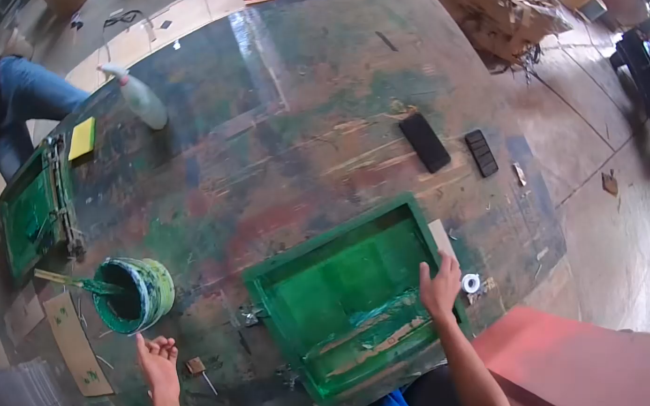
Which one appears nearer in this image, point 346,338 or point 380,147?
point 346,338

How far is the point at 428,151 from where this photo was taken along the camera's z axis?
2.417 ft

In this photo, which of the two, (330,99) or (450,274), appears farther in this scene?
(330,99)

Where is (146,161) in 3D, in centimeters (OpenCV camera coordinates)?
(-50.3, -11.7, 69.0)

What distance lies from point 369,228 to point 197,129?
518 mm

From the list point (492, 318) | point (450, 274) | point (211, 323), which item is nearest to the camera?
point (450, 274)

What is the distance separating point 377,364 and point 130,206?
78.7 centimetres

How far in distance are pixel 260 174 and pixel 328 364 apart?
497mm

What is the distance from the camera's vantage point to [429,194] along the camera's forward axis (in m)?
0.720

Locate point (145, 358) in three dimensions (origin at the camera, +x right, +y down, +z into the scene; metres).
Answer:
(-0.355, 0.288, 0.415)

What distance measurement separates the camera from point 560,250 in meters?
0.757

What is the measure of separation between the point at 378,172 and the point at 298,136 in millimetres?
223

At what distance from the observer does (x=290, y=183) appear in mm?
700

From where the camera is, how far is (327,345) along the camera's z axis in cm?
63.4

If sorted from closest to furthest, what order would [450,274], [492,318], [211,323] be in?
1. [450,274]
2. [211,323]
3. [492,318]

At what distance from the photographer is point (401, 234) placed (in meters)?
0.685

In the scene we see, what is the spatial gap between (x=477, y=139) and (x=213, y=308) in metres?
0.862

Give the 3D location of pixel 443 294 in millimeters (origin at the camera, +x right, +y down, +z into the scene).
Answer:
(238, 187, 532)

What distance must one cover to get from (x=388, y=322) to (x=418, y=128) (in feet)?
1.704

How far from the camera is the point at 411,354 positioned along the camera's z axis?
653 millimetres

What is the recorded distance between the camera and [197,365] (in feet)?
2.035

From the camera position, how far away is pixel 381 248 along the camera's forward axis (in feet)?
2.245

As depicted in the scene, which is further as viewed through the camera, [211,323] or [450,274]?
[211,323]
